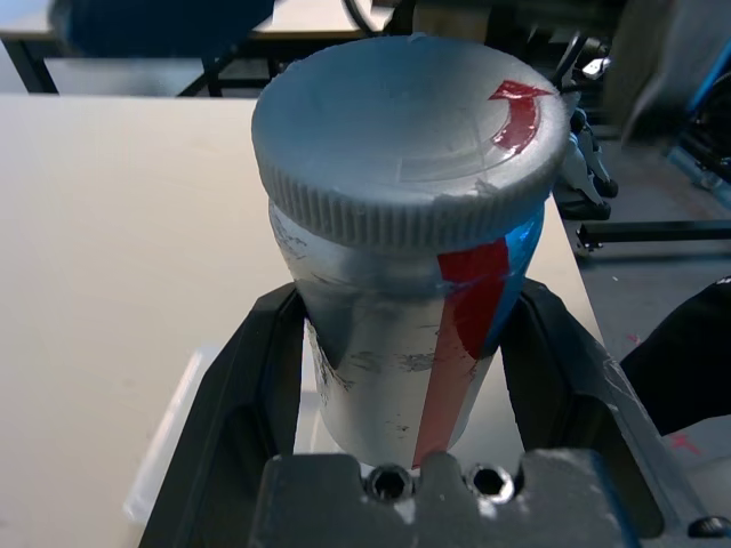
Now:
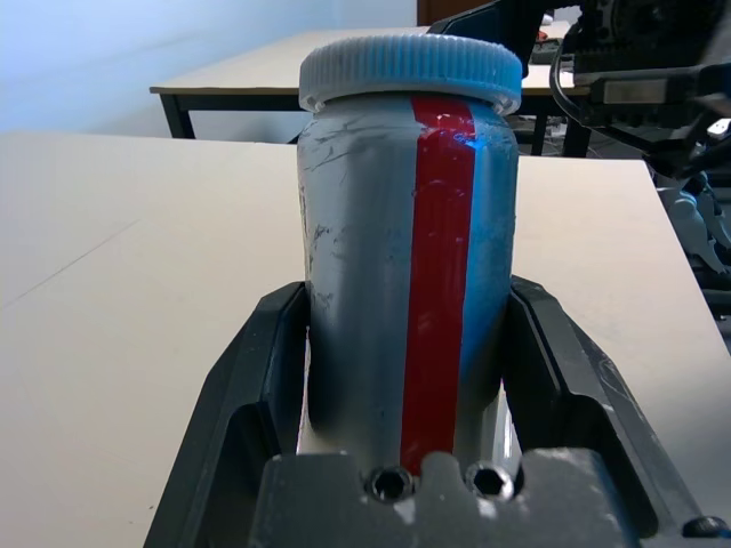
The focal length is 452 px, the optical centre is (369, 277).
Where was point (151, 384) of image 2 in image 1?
[14, 384]
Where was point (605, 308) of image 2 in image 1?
hidden
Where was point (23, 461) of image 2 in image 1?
out of view
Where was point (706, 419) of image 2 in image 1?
hidden
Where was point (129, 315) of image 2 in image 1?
out of view
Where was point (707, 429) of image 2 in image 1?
hidden
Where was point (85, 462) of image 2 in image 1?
out of view
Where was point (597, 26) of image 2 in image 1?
out of view
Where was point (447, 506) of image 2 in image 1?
on the gripper
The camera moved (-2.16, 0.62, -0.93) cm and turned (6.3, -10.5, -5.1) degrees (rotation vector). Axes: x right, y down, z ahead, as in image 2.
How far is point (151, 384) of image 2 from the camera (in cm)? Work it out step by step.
Same point in image 1: (14, 384)
Lens distortion: too large to triangulate
Depth ≈ 32.0 cm
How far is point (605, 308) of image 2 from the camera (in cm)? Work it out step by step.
Same point in image 1: hidden, so can't triangulate
Depth ≈ 37.7 cm
